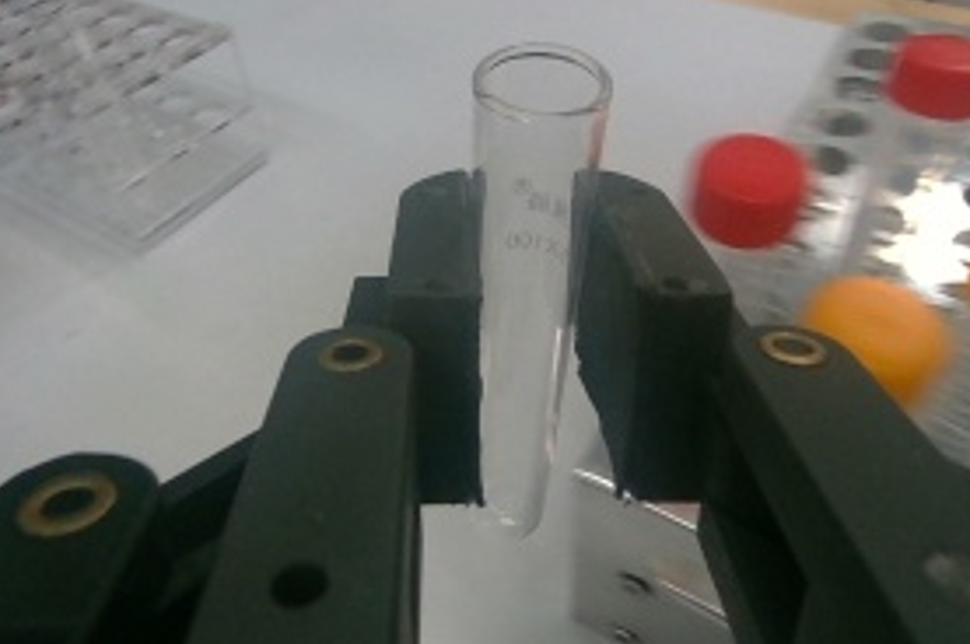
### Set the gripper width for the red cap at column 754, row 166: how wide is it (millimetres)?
about 19mm

